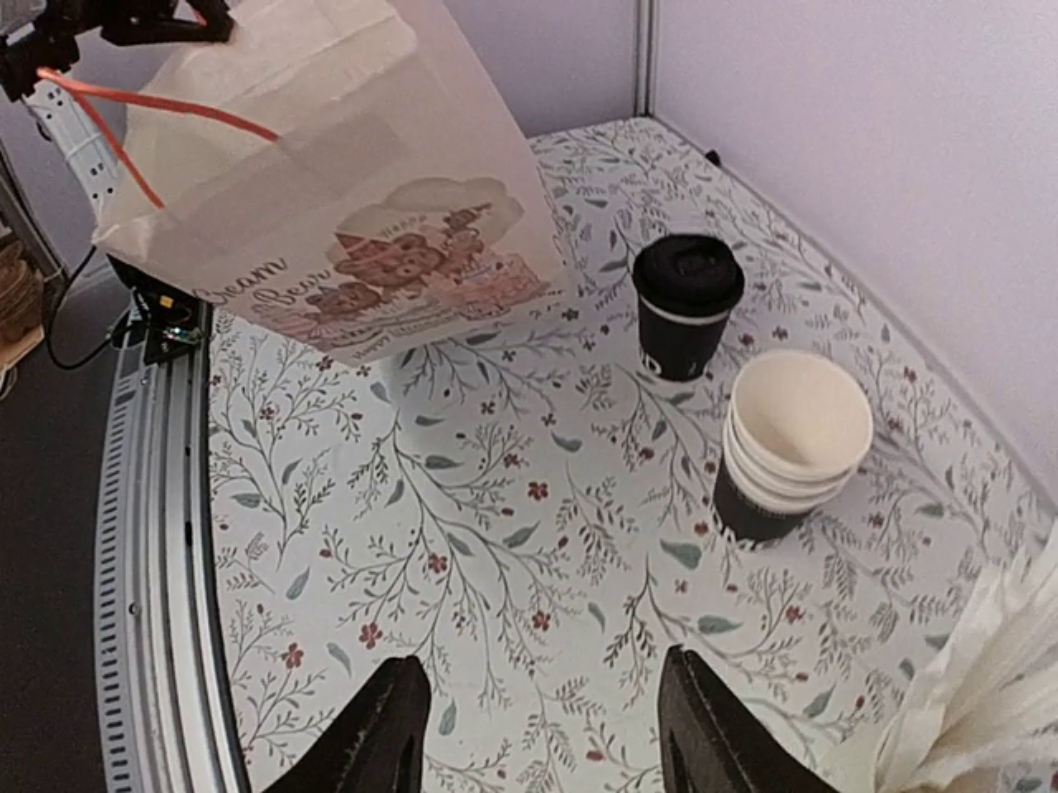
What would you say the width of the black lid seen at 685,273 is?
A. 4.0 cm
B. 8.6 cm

B

